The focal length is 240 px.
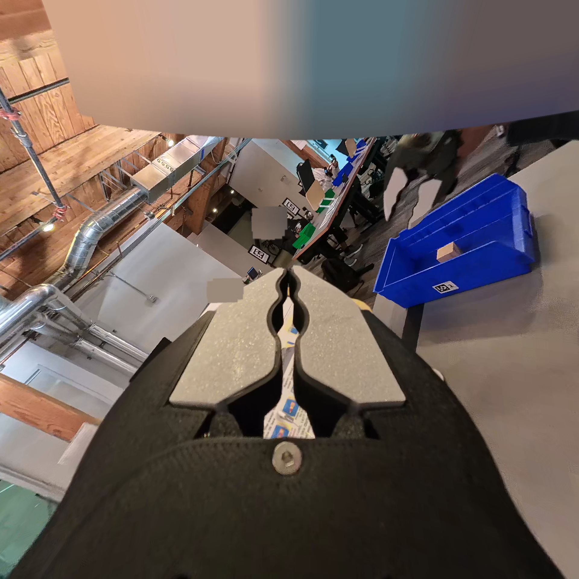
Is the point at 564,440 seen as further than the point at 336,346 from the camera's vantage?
Yes

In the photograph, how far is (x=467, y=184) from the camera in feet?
6.862

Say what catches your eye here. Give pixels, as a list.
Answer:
- wooden cube (449, 251)

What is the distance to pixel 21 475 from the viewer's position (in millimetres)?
2625

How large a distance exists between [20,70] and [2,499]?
489.1cm

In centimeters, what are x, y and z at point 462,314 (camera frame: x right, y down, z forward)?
(35.0, 5.0, 49.2)

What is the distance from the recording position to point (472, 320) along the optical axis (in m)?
0.465

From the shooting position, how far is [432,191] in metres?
0.363

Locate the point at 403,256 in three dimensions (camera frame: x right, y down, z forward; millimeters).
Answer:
(339, -99, 724)

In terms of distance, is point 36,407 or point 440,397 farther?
point 36,407

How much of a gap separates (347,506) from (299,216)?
177.60 inches

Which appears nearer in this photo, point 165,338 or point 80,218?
point 165,338

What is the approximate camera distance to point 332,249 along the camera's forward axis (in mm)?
2912

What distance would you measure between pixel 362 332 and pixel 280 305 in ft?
0.113

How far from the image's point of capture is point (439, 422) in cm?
5.9

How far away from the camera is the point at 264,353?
0.251 feet

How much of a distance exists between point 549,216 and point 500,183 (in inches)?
4.28

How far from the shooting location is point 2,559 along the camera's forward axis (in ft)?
10.081
